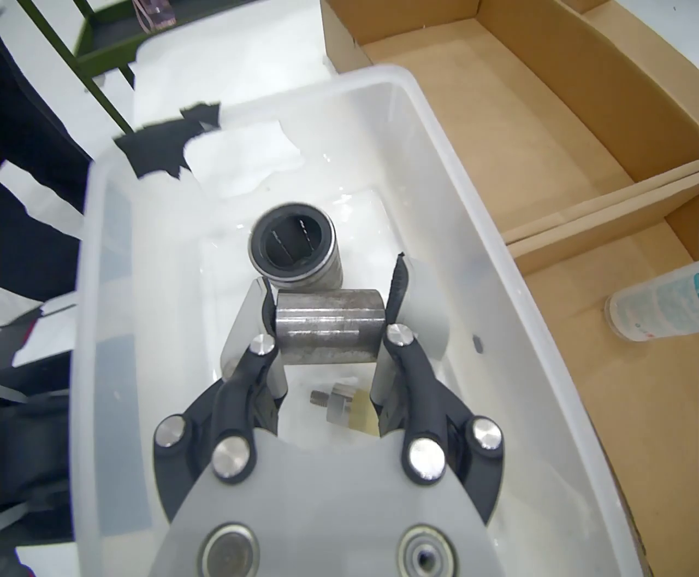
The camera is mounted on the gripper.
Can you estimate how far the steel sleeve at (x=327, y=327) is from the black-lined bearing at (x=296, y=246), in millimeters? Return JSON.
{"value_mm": 96}
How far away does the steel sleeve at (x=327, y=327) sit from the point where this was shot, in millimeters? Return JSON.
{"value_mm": 107}
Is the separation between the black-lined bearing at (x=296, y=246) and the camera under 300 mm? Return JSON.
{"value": true}
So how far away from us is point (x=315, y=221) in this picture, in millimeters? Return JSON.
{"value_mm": 152}
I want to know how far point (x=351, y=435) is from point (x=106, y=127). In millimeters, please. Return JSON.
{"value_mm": 1798}
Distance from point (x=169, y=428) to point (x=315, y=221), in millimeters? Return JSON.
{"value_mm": 116}
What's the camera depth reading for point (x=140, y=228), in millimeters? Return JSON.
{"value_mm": 169}
